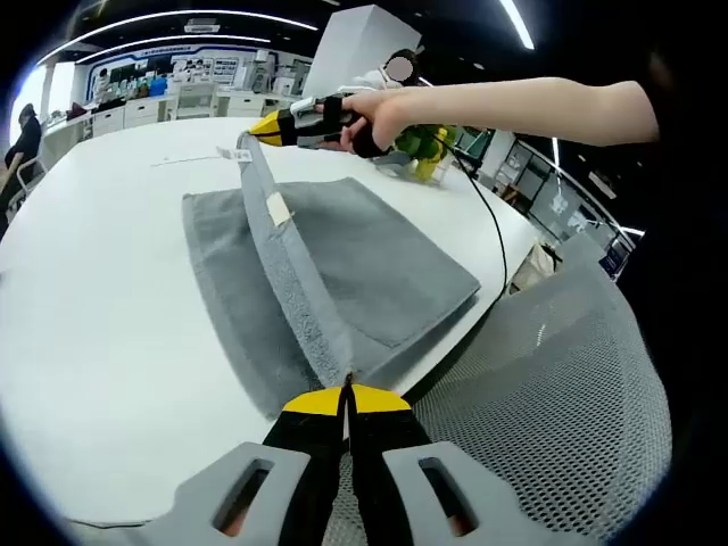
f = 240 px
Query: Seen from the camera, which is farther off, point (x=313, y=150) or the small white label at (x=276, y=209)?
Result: point (x=313, y=150)
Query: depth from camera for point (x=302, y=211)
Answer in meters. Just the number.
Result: 0.358
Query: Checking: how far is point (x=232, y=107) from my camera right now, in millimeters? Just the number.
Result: 1867
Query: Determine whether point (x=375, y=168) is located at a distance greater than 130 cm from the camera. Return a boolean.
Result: False
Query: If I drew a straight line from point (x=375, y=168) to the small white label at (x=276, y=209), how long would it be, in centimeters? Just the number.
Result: 62.3
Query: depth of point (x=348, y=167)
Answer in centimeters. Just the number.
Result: 61.4
